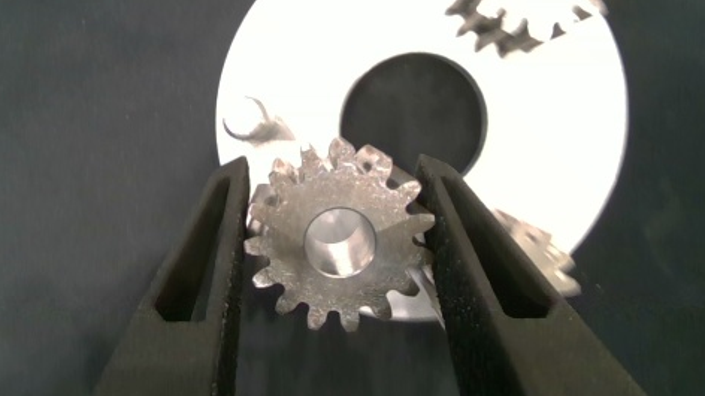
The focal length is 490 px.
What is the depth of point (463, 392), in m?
0.091
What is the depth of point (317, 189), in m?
0.098
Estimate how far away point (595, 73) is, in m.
0.162
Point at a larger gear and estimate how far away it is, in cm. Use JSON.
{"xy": [360, 244], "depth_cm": 10.7}
